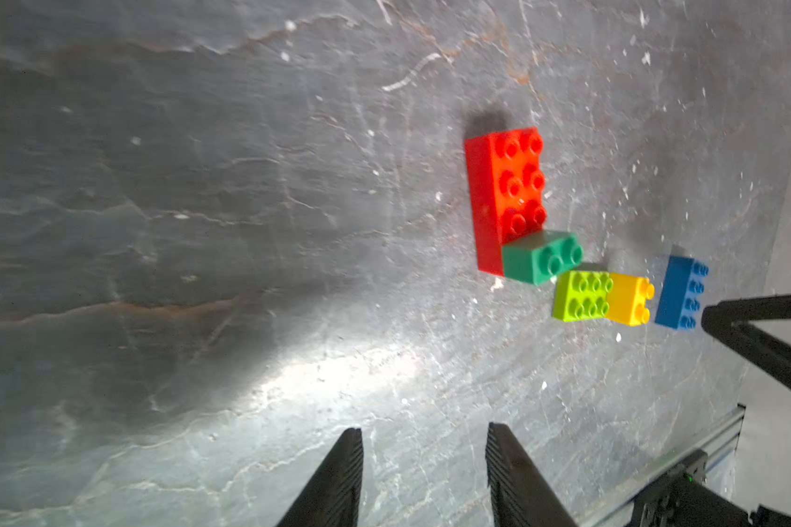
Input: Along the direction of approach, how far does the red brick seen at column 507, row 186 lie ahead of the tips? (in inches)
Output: about 3.2 in
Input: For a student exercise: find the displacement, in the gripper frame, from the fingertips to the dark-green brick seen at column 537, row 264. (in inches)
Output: right 2.0 in, up 1.1 in and forward 2.5 in
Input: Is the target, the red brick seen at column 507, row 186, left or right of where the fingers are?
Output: right
